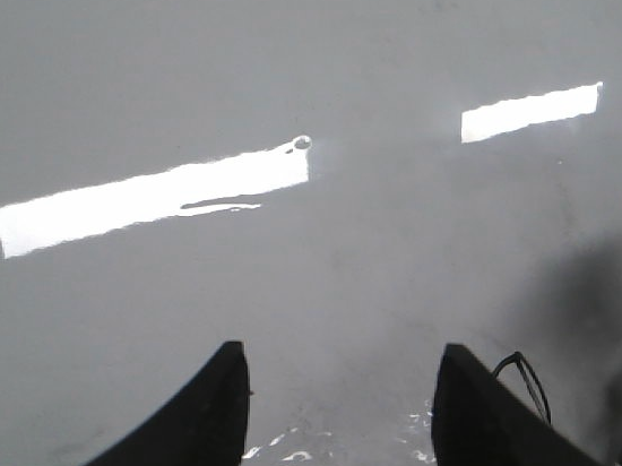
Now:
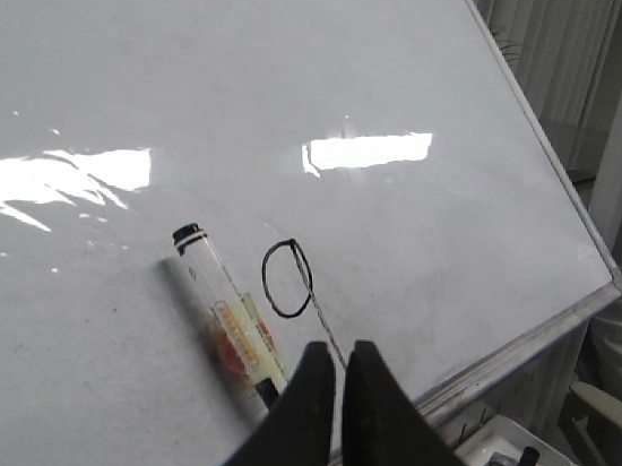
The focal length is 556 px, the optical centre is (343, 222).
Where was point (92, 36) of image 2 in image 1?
[268, 139]
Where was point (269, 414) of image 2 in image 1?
on the gripper
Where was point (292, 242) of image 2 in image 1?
[517, 359]
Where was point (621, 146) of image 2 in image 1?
out of view
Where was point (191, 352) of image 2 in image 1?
out of view
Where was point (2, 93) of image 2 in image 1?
[182, 239]
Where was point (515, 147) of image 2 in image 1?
out of view
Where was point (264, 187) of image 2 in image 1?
[475, 287]
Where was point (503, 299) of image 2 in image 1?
out of view
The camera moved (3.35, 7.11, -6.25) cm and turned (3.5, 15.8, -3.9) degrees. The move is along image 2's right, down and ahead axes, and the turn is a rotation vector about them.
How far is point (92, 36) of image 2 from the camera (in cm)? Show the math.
Same point in image 1: (268, 139)
Lens distortion: small
Corrected for the turn = (268, 139) rotated by (-3.5, -15.8, 3.9) degrees = (108, 158)
Shift in y = 158 - 36 = 122 px
Pixels from centre = 158 - 222 = -64 px
Depth = (focal length * move down - pixels from centre * move ahead) / shift = (556 * 7.11 - (-64) * (-6.25)) / 122 = (3953.16 - 400) / 122 = 3553.16 / 122 = 29.1 cm
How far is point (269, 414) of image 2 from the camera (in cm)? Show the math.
Same point in image 1: it moves with the camera, so can't triangulate
Estimated depth ≈ 8.4 cm
